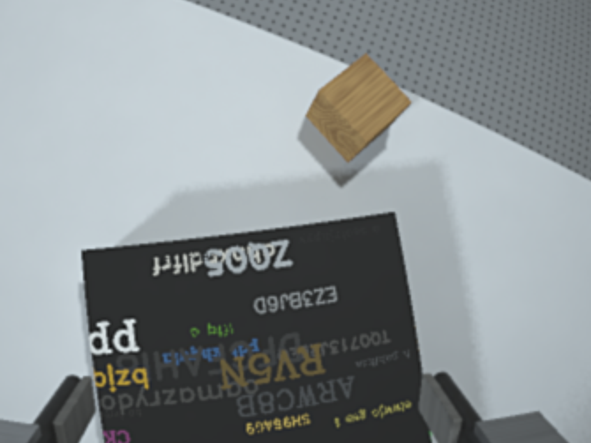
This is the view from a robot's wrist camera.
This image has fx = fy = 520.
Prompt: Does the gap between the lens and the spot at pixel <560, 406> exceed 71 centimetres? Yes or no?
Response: No.

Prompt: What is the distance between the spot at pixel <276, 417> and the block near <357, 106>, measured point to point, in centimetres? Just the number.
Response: 16.4

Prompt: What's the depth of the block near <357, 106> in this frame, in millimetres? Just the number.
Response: 273

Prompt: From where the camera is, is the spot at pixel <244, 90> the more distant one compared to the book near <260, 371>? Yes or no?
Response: Yes.

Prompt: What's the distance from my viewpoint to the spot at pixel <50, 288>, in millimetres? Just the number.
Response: 263

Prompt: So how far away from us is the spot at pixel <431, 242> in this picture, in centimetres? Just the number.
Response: 30.7

